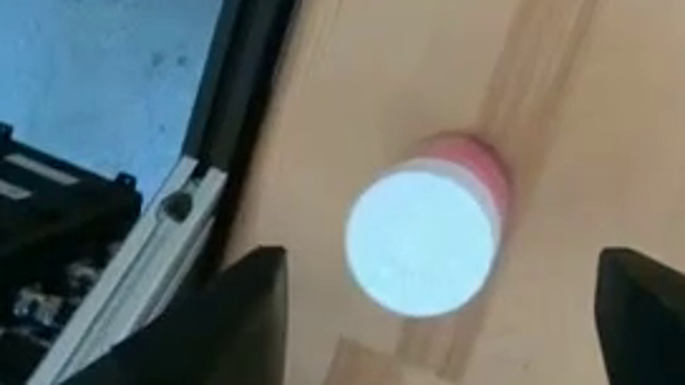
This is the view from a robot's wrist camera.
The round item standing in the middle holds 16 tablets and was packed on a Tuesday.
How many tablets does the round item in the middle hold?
16 tablets
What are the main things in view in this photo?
Wooden surface, white-topped reddish container, metal rail, black gripper fingers
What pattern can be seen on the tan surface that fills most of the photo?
It has wood grain with lighter and darker strips.
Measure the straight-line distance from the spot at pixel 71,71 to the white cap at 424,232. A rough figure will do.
113 centimetres
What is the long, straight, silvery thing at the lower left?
A metal rail
